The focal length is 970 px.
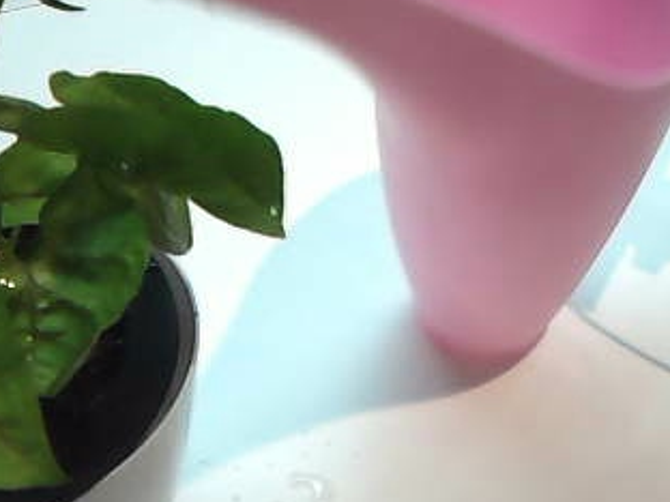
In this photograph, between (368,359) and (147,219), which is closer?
(147,219)

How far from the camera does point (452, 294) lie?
430 mm

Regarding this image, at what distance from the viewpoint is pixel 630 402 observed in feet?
1.550

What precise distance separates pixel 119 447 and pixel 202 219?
25.7 cm

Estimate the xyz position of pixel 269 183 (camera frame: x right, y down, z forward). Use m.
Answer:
(-0.018, -0.019, 0.269)

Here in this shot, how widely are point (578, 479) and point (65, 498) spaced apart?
0.248 m

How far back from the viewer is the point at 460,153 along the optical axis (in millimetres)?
339

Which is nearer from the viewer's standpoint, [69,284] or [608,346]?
[69,284]

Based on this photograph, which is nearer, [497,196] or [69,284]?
[69,284]

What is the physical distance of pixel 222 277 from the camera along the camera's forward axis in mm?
513

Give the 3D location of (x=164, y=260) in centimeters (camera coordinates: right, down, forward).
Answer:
(-5.9, 0.3, 34.4)

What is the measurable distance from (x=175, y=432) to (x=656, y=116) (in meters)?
0.198

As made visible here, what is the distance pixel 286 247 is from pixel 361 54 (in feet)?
0.843

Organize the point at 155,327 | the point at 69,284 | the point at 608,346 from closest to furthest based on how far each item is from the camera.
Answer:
1. the point at 69,284
2. the point at 155,327
3. the point at 608,346

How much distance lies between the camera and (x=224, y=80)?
0.624 meters

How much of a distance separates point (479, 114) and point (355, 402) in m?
0.194

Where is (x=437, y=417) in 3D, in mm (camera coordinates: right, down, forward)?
(48, 79, 461)

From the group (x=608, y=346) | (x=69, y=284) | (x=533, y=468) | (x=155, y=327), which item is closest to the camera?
(x=69, y=284)

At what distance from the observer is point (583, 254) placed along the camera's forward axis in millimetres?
403

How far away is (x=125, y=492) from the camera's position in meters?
0.309

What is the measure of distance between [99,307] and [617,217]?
235 mm

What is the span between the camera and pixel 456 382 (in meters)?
0.474

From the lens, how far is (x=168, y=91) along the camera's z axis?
0.872 ft
